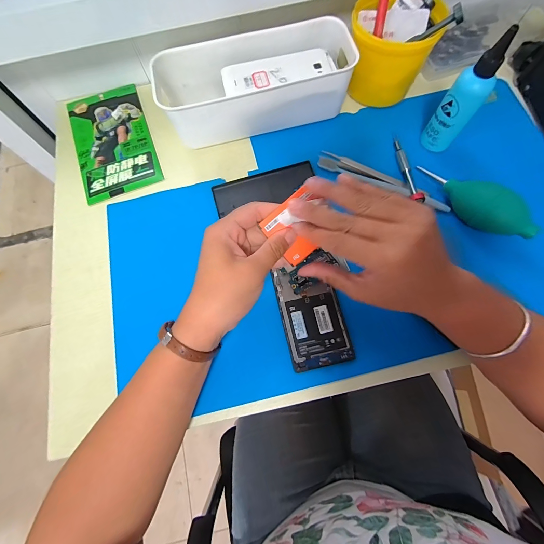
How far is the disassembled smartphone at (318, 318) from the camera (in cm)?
31.6
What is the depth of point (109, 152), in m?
0.40
